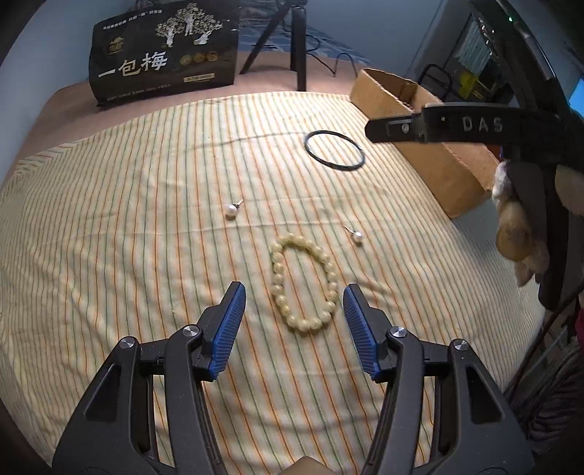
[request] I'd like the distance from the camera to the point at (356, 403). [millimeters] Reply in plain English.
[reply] I'd estimate 113 millimeters.
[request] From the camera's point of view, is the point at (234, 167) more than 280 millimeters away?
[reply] Nope
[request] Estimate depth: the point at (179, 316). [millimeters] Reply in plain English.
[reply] It's roughly 122 millimeters from the lens.
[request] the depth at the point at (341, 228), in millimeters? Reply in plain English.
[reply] I'd say 180 millimeters.
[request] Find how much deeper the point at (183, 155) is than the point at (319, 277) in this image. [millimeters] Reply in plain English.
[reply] About 32 millimeters further away.
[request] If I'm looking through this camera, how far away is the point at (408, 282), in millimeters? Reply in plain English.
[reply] Maybe 167 millimeters.
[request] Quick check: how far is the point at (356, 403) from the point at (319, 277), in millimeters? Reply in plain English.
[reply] My estimate is 96 millimeters.
